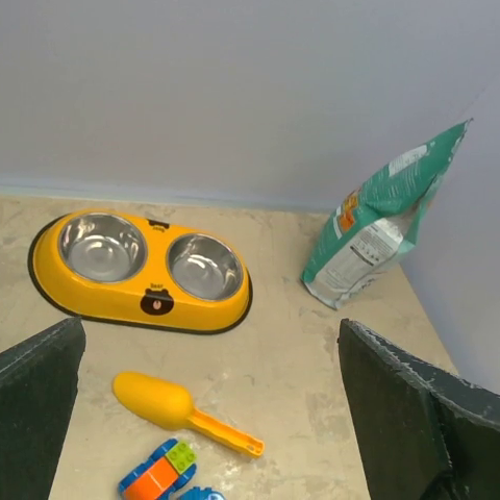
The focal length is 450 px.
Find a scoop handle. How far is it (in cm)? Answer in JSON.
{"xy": [207, 426], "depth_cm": 63.0}
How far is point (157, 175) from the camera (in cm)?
85.8
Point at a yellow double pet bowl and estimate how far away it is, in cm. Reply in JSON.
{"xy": [125, 270], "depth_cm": 72.1}
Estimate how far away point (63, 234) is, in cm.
69.9
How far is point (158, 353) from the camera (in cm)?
68.9
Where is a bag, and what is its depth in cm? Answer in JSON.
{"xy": [367, 239], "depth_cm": 77.0}
